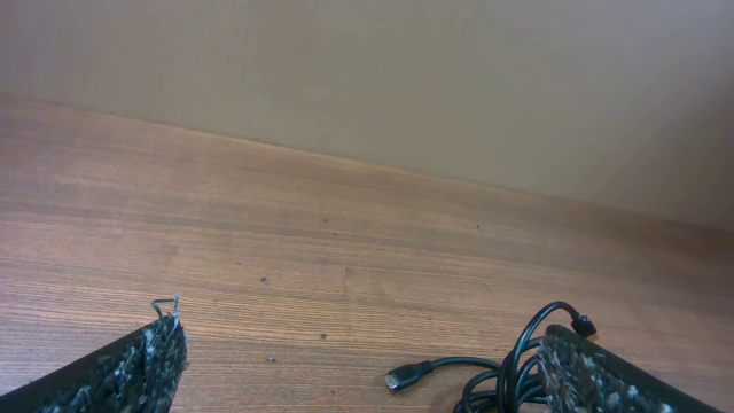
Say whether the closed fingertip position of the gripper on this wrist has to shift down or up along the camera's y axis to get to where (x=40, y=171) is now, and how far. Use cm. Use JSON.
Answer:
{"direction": "up", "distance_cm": 7.2}

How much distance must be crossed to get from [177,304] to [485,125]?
540 millimetres

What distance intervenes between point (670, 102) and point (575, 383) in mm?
791

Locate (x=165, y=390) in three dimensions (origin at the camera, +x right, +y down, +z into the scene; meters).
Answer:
(-0.047, 0.043, 0.086)

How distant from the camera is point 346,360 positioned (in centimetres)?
29.5

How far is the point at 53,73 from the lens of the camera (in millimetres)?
519

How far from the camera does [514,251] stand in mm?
511

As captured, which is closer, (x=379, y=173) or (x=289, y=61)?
(x=289, y=61)

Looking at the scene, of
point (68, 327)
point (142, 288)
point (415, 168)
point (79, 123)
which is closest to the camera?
point (68, 327)

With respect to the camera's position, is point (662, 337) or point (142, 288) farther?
point (662, 337)

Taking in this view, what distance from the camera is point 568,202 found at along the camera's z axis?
2.389 ft

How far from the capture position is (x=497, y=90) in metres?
0.61

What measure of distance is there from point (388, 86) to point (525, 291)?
0.36m

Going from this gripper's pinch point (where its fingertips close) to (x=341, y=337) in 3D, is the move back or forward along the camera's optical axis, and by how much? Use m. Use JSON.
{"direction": "forward", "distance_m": 0.217}

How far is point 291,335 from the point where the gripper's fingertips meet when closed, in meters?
0.23

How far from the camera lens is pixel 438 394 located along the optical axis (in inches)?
11.42

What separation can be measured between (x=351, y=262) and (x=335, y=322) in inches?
3.49

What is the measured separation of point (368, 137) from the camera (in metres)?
0.63

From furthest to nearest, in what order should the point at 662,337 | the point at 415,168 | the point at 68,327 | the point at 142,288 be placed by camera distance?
the point at 415,168 → the point at 662,337 → the point at 142,288 → the point at 68,327

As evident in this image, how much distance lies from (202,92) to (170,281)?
346 mm

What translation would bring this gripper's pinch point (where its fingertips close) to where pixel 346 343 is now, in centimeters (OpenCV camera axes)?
(-1.6, 8.0, 21.4)

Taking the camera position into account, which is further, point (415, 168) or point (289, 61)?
point (415, 168)

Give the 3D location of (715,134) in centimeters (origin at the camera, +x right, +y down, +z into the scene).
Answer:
(66.2, -13.9, 70.2)

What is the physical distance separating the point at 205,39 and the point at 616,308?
2.133 ft

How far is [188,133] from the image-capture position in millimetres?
560

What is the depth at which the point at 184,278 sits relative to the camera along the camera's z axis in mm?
323

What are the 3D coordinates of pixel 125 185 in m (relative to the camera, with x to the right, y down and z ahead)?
(-0.271, -0.025, 0.413)
